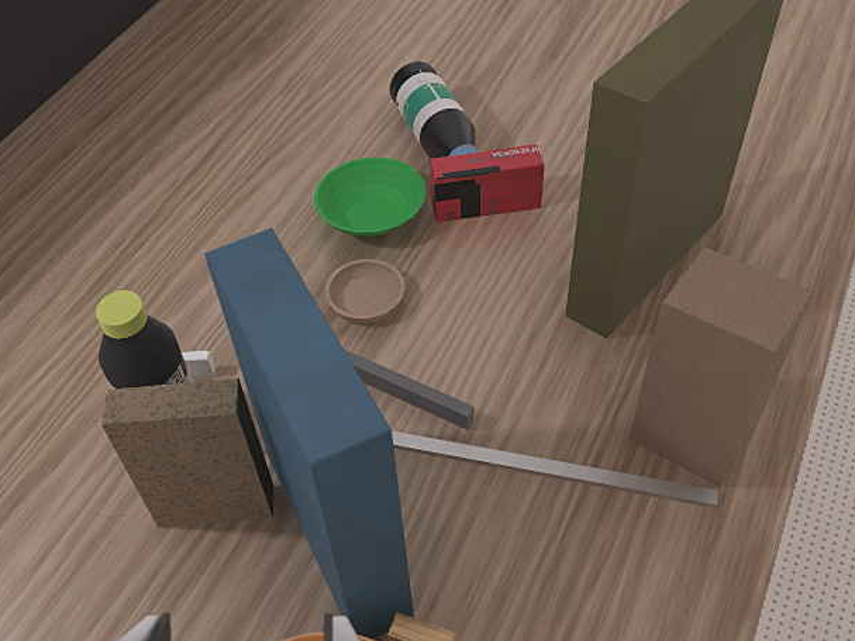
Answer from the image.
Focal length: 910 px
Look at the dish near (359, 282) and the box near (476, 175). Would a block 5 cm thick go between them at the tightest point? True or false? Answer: True
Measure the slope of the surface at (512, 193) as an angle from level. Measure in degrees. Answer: 90
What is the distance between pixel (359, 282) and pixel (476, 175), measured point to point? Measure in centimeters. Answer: 13
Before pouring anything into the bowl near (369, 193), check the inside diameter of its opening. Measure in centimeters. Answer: 9
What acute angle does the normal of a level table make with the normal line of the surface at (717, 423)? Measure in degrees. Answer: 90
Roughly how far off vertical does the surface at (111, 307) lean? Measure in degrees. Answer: 90
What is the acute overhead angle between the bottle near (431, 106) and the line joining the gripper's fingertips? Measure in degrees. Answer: 72
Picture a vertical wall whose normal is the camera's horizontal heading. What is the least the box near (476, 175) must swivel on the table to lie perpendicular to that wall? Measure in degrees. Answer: 84
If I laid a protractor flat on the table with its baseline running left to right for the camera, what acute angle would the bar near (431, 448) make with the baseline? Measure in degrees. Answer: 13
